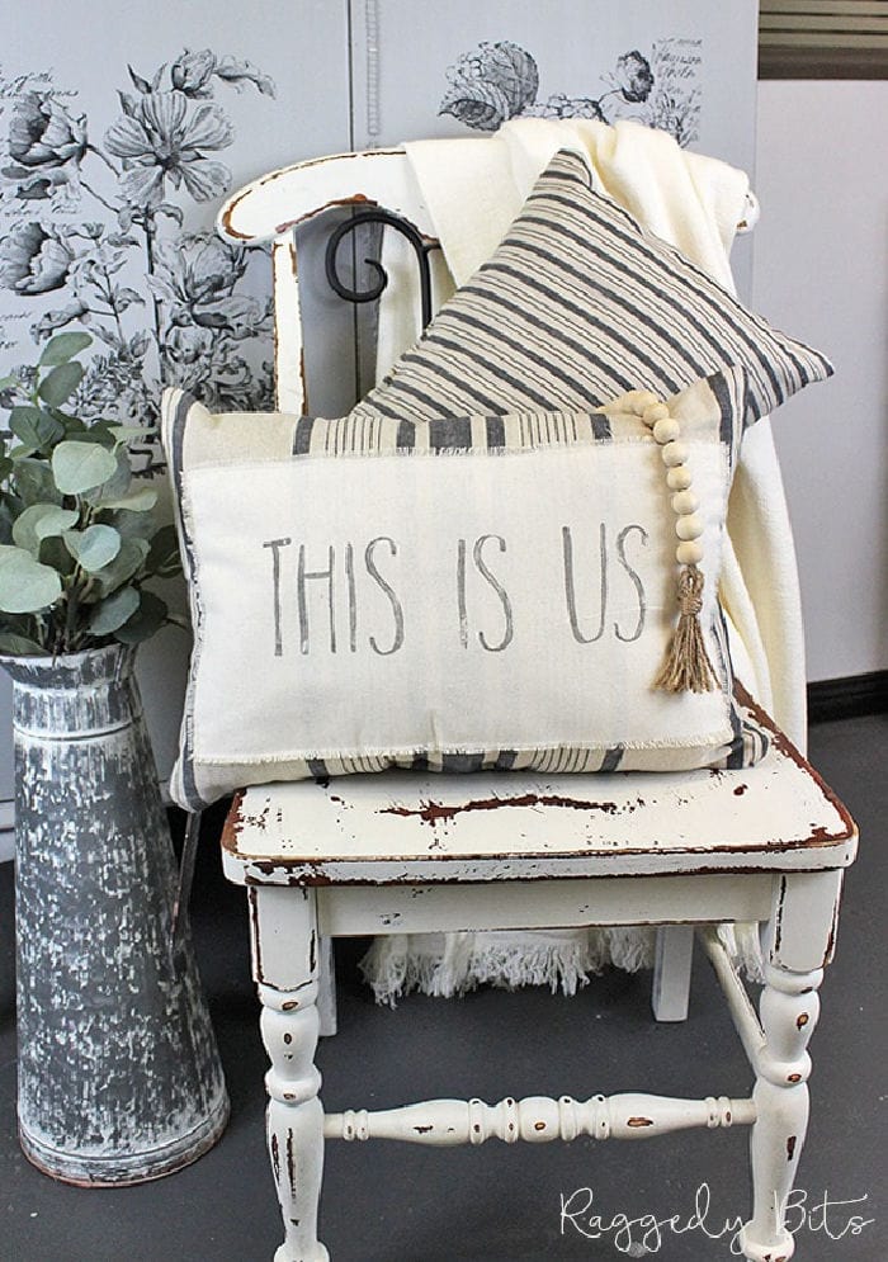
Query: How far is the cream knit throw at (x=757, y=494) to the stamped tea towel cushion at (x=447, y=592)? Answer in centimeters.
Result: ~50.6 cm
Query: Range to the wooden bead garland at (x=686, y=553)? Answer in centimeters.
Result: About 139.1 cm from the camera.
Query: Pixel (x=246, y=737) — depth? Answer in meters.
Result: Somewhere near 1.408 m.
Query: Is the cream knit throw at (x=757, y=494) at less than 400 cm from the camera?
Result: yep
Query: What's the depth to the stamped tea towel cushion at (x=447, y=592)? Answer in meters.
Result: About 1.384 m.
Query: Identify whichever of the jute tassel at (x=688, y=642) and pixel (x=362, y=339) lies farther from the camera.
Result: Pixel (x=362, y=339).
